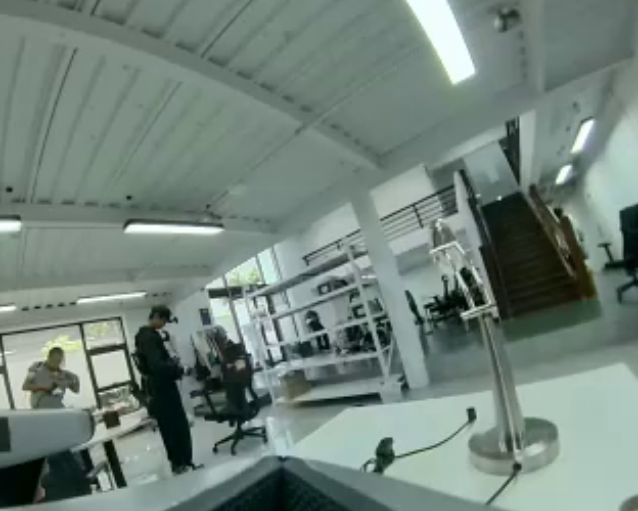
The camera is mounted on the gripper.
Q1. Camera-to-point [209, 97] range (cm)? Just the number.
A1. 212

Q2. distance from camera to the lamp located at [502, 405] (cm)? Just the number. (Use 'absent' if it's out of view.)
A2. 41

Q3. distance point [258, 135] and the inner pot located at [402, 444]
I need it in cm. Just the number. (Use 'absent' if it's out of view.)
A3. absent

